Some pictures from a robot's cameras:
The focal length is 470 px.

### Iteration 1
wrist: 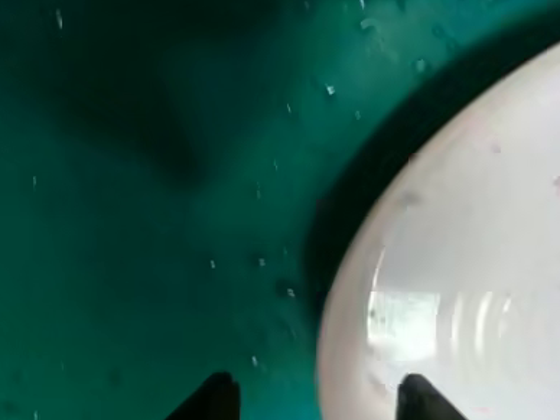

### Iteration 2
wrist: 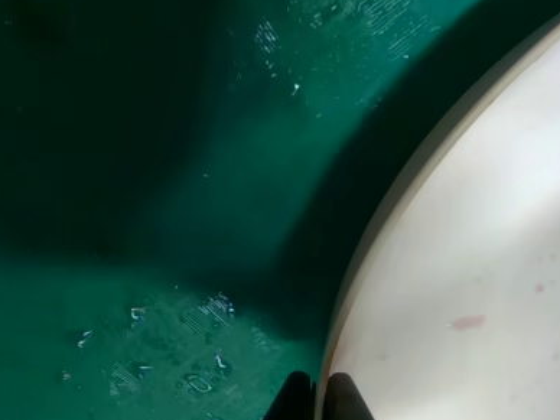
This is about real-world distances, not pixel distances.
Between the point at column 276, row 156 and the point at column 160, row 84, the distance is one inch.
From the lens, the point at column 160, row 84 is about three inches away.
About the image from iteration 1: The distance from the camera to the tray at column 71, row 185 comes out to five inches.
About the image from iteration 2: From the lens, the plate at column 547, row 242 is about four inches away.
